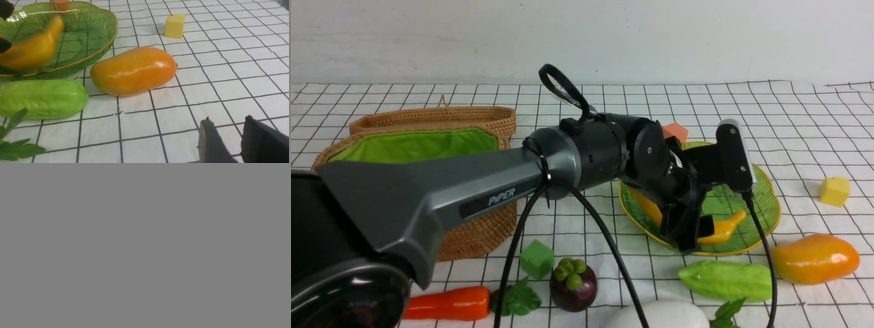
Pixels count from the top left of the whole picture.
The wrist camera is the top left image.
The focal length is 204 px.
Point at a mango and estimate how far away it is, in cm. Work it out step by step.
Position in the image: (133, 69)
Edge pixels: (96, 85), (173, 58)
Span in pixels = sqrt((173 - 96)^2 + (85 - 58)^2) = 82 px
Actual span: about 11.4 cm
Distance from the camera = focal length * actual span / span in pixels = 204 * 11.4 / 82 = 28.4 cm
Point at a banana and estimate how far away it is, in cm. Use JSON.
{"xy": [31, 50], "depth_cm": 31.6}
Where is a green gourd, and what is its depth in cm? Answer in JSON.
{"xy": [42, 99], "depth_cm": 23.7}
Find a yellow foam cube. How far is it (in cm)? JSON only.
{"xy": [174, 25], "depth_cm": 40.1}
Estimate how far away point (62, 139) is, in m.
0.242
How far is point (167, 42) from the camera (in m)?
0.407
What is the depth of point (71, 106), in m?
0.247
